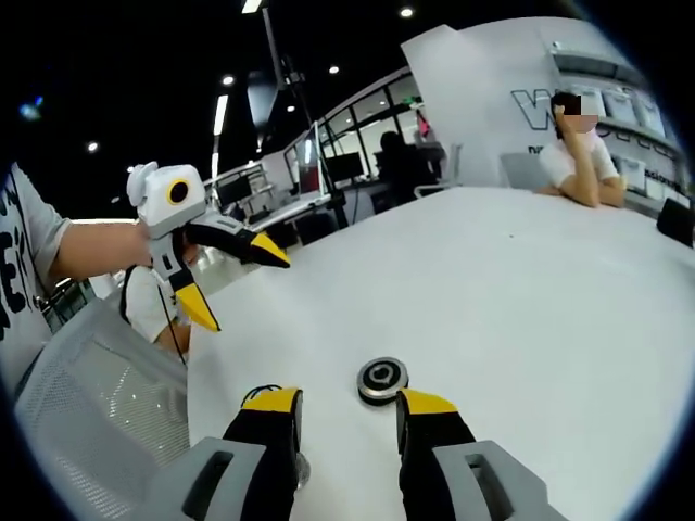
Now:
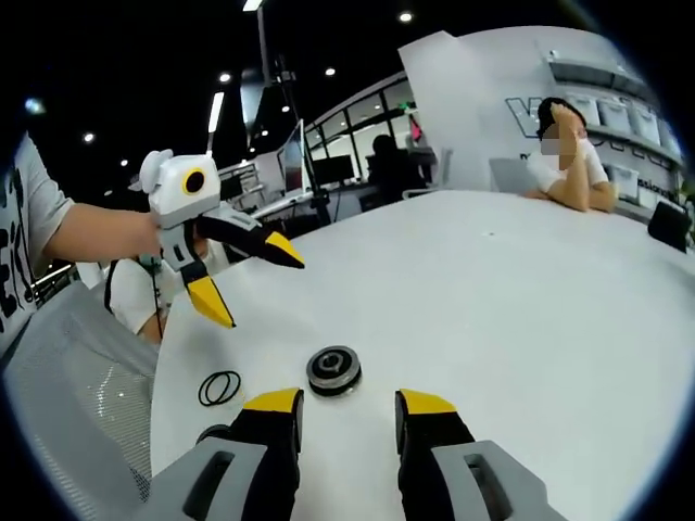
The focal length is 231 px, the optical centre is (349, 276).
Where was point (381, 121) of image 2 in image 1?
[387, 116]
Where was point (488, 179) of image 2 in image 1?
[498, 174]
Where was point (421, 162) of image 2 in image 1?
[430, 157]
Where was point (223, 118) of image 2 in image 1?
[228, 121]
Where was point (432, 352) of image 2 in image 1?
[461, 357]
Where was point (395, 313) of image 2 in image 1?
[423, 319]
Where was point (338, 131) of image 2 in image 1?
[344, 128]
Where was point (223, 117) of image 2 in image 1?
[228, 120]
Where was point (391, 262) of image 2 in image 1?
[413, 266]
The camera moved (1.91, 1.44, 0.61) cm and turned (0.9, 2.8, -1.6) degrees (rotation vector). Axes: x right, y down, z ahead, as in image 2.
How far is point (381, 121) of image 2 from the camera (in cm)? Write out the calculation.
In image 1: (387, 116)
Lens distortion: too large to triangulate
Depth: about 319.1 cm
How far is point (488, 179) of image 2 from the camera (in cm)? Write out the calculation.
In image 1: (498, 174)
Lens distortion: too large to triangulate
Depth: about 183.0 cm
